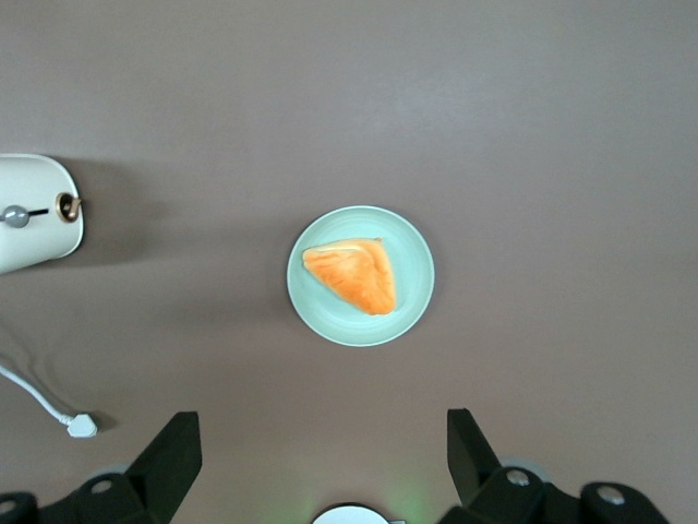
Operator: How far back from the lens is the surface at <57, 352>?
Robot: 0.620 m
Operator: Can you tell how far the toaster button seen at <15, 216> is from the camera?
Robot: 0.429 m
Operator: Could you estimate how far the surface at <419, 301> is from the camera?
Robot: 0.591 m
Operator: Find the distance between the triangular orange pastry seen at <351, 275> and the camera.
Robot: 0.549 m
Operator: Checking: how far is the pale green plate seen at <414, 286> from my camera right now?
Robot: 0.589 m
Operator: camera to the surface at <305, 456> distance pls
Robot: 0.663 m
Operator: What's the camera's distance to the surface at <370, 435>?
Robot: 0.655 m
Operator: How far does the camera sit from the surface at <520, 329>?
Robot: 0.616 m
